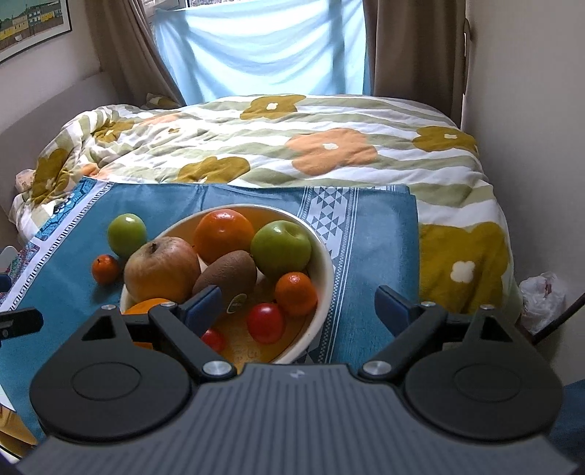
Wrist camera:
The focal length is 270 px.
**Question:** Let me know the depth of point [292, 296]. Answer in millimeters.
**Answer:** ~209 millimeters

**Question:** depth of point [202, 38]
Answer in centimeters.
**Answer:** ~133.5 centimeters

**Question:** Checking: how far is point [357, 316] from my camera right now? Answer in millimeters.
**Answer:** ~222 millimeters

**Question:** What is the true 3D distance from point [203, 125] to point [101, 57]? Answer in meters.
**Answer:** ~1.224 meters

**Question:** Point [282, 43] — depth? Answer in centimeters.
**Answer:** ~131.4 centimeters

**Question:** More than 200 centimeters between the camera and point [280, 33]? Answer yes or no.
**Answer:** No

